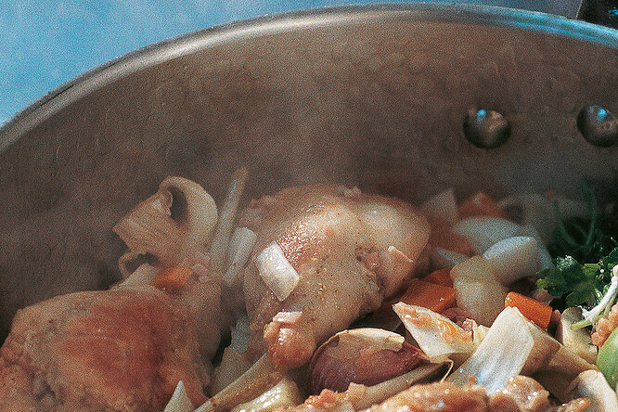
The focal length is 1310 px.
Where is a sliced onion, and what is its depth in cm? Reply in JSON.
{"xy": [506, 353], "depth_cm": 43.3}
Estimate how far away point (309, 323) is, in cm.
43.9
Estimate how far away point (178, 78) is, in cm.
45.9
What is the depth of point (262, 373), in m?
0.44
